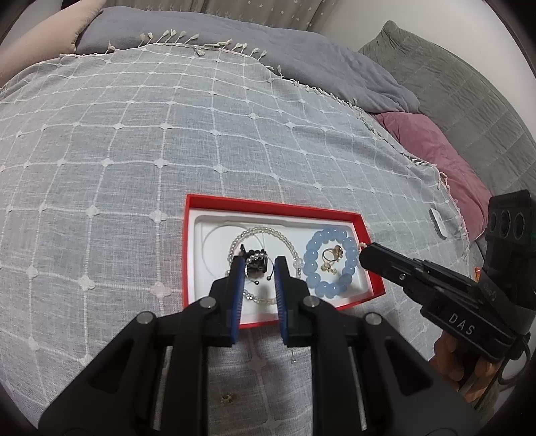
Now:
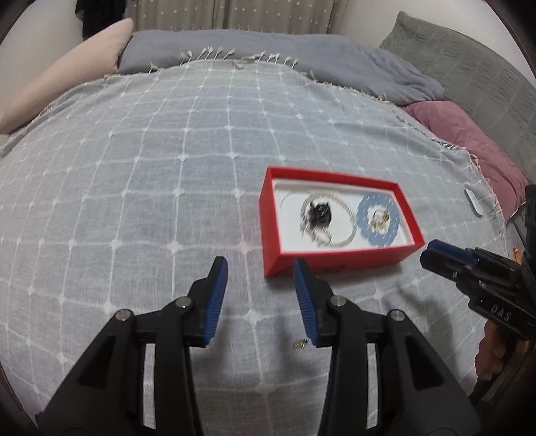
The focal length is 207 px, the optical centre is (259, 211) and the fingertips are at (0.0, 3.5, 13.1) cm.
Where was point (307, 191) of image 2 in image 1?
[240, 225]
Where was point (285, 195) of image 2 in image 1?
[210, 229]
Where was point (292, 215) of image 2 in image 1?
[218, 254]
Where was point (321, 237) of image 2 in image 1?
[252, 292]
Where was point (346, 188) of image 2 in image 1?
[293, 221]
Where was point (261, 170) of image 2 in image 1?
[190, 186]
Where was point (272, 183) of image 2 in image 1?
[190, 217]
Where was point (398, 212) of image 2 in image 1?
[357, 250]
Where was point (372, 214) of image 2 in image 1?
[323, 255]
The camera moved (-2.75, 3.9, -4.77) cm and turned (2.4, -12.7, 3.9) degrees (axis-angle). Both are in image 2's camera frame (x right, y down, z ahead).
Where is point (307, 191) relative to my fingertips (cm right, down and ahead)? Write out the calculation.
Match in image 1: (240, 225)
Lens distortion: small
Without the rotation = (240, 225) rotated by (-2.4, 12.7, -3.9) degrees = (287, 234)
Parallax in y = 234 − 191 = 43 px
Pixels from centre = 234 − 211 = 23 px
Depth = (focal length × move down − pixels from centre × move ahead) / parallax = (207 × 3.9 − 23 × (-4.77)) / 43 = (807.3 − (-109.71)) / 43 = 917.01 / 43 = 21.3 cm
Right of the camera = (x − centre x) × depth / focal length = (307 − 259) × 21.3 / 207 = 4.9 cm
Down from the camera = (y − centre y) × depth / focal length = (191 − 211) × 21.3 / 207 = -2.1 cm
From the fingertips = (right, down, depth) − fingertips = (4.9, -2.1, 21.3) − (0.0, 3.5, 13.1) = (4.9, -5.6, 8.2) cm
Between the fingers? no
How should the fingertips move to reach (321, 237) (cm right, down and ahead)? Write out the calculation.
Match in image 1: (252, 292)
Lens distortion: small
Without the rotation = (252, 292) rotated by (-2.4, 12.7, -3.9) degrees = (305, 303)
Parallax in y = 303 − 237 = 66 px
Pixels from centre = 303 − 211 = 92 px
Depth = (focal length × move down − pixels from centre × move ahead) / parallax = (207 × 3.9 − 92 × (-4.77)) / 66 = (807.3 − (-438.84)) / 66 = 1246.14 / 66 = 18.9 cm
Right of the camera ≈ 5.9 cm
Down from the camera ≈ 2.5 cm
From the fingertips = (right, down, depth) − fingertips = (5.9, 2.5, 18.9) − (0.0, 3.5, 13.1) = (5.9, -1.0, 5.8) cm
Between the fingers? no
